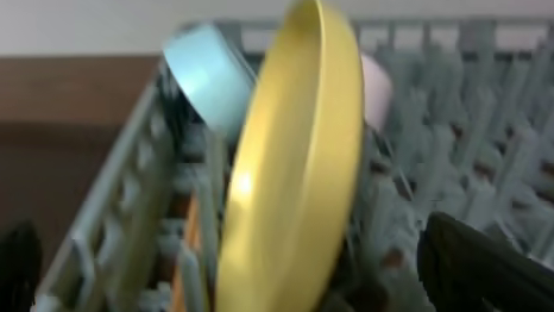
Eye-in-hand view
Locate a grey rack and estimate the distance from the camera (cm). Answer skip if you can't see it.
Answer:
(496, 135), 37.1 cm
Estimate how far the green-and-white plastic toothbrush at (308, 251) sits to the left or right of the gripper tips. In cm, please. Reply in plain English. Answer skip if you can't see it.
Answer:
skip
